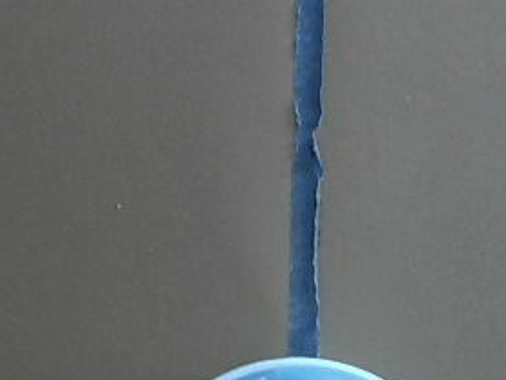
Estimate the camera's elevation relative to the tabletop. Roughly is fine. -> 27 centimetres
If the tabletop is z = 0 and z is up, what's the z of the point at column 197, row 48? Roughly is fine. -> 0 centimetres
